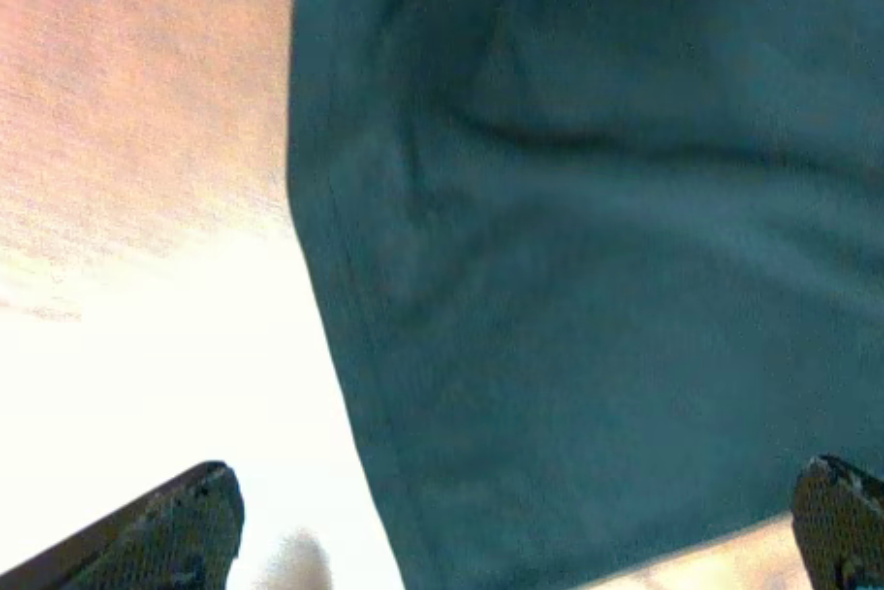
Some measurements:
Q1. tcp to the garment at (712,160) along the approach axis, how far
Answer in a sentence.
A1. The remaining forward travel before the fingers are even with the garment at (712,160) is 239 mm.

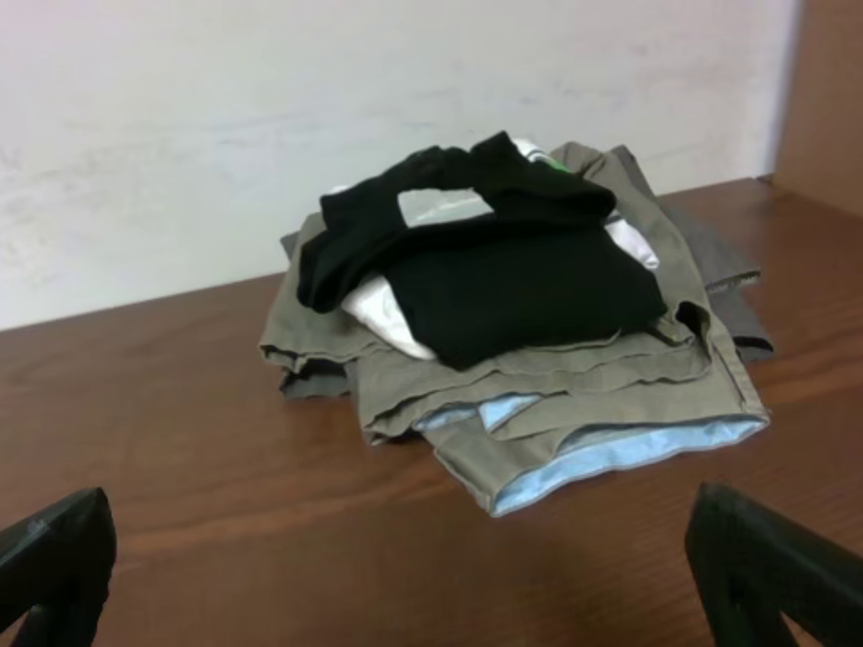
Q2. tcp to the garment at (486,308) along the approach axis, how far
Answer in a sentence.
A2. The remaining forward travel before the fingers are even with the garment at (486,308) is 236 mm.

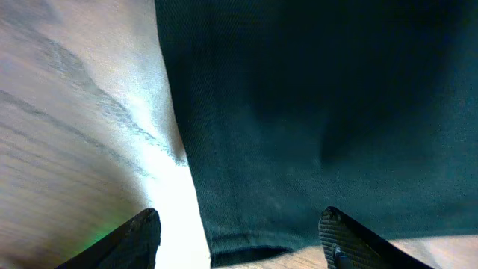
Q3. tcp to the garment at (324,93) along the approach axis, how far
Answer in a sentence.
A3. The remaining forward travel before the fingers are even with the garment at (324,93) is 27 mm.

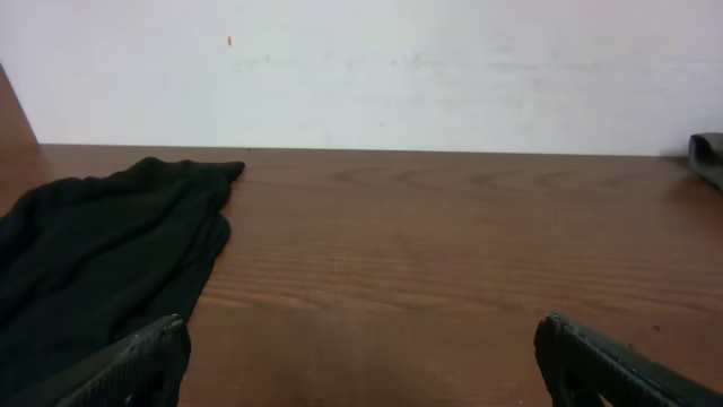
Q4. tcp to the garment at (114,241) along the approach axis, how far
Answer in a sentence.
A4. The remaining forward travel before the fingers are even with the garment at (114,241) is 223 mm.

